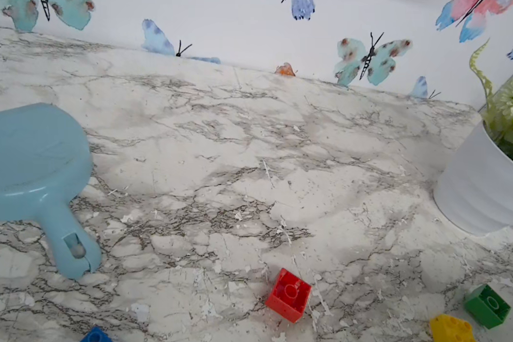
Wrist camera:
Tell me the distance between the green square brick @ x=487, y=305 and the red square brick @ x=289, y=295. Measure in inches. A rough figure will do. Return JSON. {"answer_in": 9}
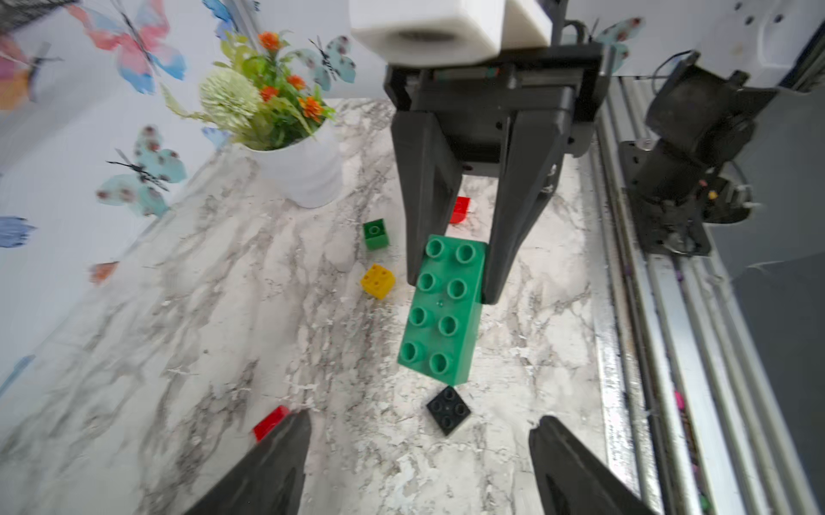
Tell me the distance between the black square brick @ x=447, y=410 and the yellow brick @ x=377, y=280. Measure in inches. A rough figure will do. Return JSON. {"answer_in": 6}
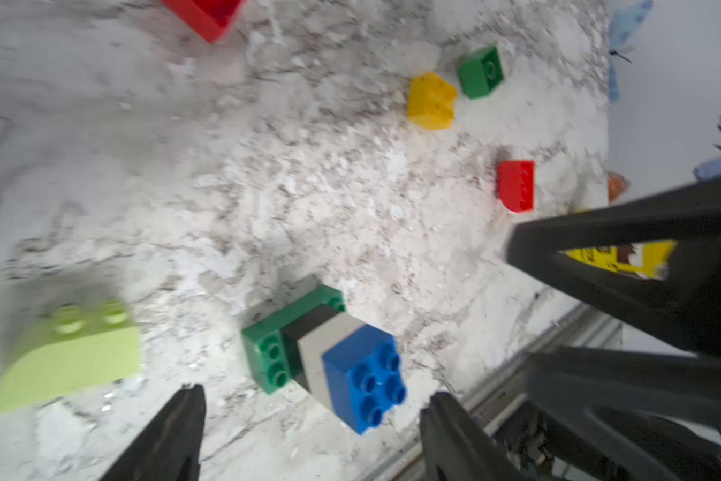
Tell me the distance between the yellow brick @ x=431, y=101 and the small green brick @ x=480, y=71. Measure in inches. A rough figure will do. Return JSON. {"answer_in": 3}
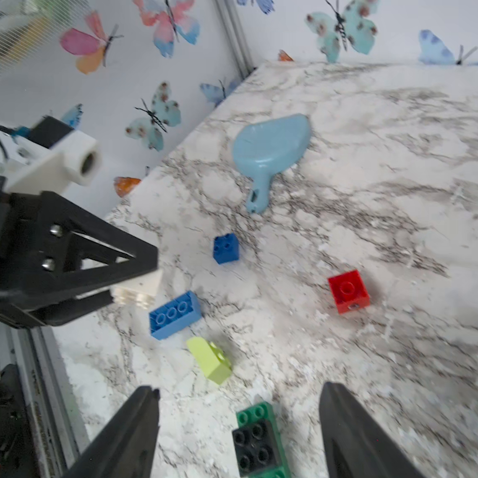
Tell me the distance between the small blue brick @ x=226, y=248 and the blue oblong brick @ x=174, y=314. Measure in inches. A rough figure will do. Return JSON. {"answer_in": 4}
